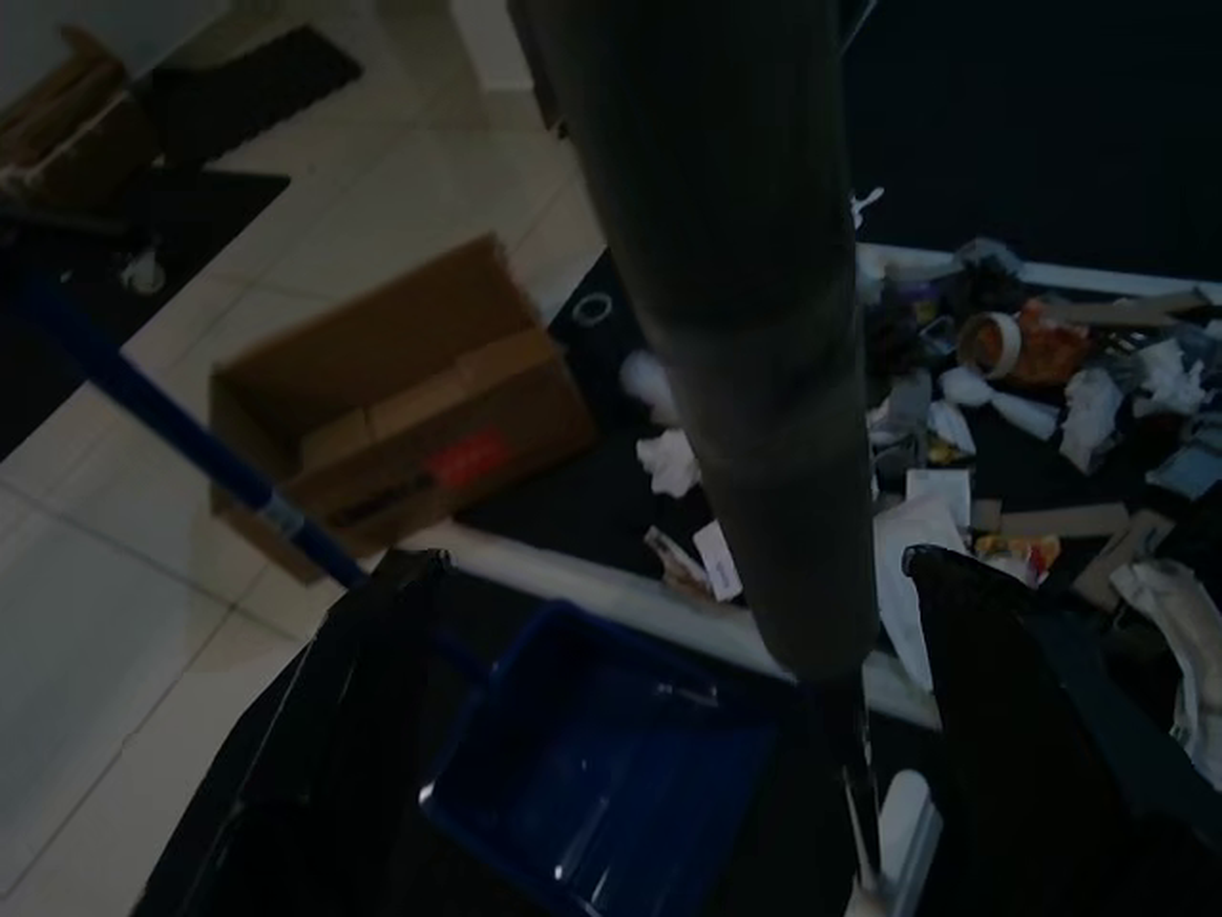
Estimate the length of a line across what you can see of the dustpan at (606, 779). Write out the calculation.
Physical size ≈ 29.4 cm
Edges: (466, 709), (732, 842)
Size in the image = √((732 − 466)² + (842 − 709)²) = 297 px
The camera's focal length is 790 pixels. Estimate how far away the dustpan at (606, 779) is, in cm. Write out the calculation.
Distance = focal length × physical size ÷ size in the image = 790 × 29.4 ÷ 297 = 78.2 cm
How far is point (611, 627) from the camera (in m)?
0.871
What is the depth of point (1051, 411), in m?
0.935
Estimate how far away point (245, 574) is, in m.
1.182
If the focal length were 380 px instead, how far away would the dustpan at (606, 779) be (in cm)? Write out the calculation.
Distance = focal length × physical size ÷ size in the image = 380 × 29.4 ÷ 297 = 37.6 cm
